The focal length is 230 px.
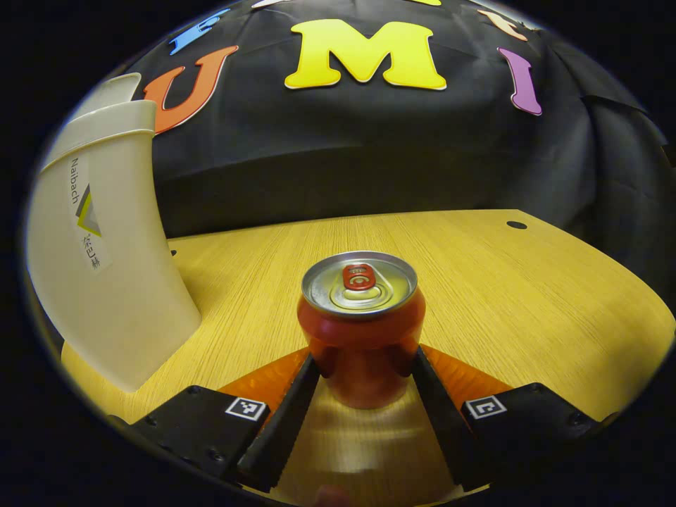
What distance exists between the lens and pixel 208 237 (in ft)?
1.64

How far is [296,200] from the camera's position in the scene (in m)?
0.48

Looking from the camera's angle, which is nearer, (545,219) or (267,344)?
(267,344)

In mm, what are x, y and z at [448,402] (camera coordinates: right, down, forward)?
(44, 72, 67)

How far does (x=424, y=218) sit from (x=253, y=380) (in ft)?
1.53

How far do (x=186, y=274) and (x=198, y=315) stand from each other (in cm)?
16.9

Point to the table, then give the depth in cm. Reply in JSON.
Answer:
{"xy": [484, 282], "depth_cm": 23.7}

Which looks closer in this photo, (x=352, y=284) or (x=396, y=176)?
(x=352, y=284)

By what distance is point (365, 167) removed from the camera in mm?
429

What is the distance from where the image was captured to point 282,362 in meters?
0.12

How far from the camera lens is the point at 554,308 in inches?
6.43

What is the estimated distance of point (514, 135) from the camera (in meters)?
0.36

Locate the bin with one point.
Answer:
(105, 267)

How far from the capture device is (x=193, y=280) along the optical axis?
323 millimetres

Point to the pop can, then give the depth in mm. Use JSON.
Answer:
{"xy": [360, 327], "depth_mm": 86}

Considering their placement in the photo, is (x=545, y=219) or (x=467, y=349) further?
(x=545, y=219)

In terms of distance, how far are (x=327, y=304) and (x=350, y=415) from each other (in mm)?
105

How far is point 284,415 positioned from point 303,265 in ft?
0.89

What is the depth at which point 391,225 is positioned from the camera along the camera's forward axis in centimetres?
44.6

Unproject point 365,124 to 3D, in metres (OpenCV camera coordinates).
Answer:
(0.044, -0.289, 0.376)
